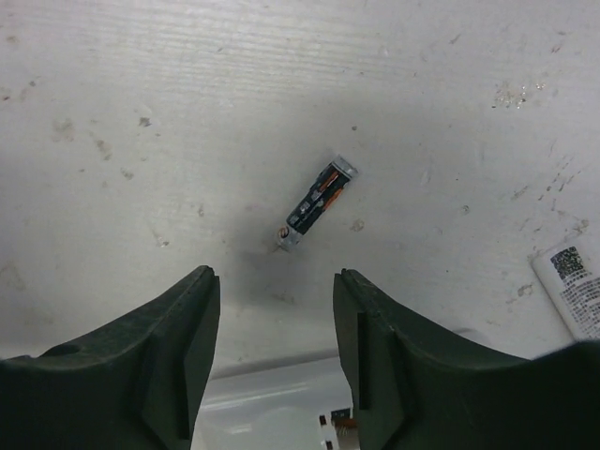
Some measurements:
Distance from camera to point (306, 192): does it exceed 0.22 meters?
no

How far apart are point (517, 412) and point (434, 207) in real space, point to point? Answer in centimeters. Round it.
approximately 13 centimeters

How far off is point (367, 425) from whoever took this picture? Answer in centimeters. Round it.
approximately 10 centimeters

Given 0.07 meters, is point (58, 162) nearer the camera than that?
no

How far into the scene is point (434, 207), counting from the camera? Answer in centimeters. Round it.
approximately 17 centimeters

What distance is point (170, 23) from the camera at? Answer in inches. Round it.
approximately 6 inches

